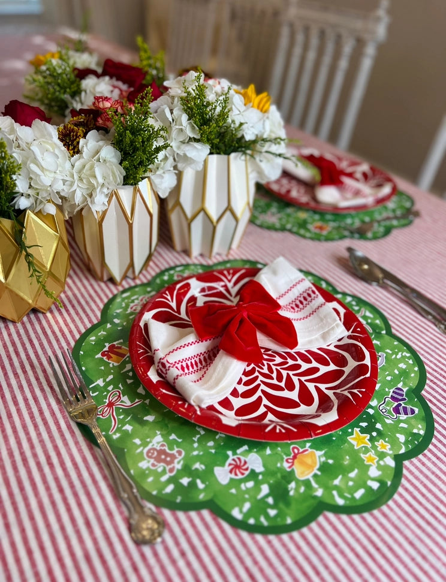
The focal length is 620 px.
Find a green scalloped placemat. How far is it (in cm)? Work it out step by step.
Pixel: (256, 464)
Edge pixels: (94, 398), (421, 452)
Span in the image = √((421 - 94)² + (452 - 398)²) = 331 px
Physical span ≈ 32.1 cm
Depth = focal length · physical span / span in the image = 620 · 32.1 / 331 = 60.1 cm
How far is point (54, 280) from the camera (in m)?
0.720
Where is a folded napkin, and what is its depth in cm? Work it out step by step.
Pixel: (225, 367)
Edge pixels: (154, 367), (322, 298)
Span in the image = √((322 - 154)² + (367 - 298)²) = 182 px
Physical span ≈ 19.7 cm
Depth = focal length · physical span / span in the image = 620 · 19.7 / 182 = 67.1 cm
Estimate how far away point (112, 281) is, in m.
0.803
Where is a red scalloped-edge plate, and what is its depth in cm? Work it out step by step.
Pixel: (273, 379)
Edge pixels: (129, 339), (370, 398)
Span in the image = √((370 - 129)² + (398 - 339)²) = 248 px
Physical span ≈ 25.6 cm
Depth = focal length · physical span / span in the image = 620 · 25.6 / 248 = 64.0 cm
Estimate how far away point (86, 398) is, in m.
0.626
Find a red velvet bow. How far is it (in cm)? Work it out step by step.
Pixel: (244, 323)
Edge pixels: (191, 319), (293, 326)
Span in the image = √((293 - 191)² + (326 - 319)²) = 102 px
Physical span ≈ 11.1 cm
Depth = focal length · physical span / span in the image = 620 · 11.1 / 102 = 67.5 cm
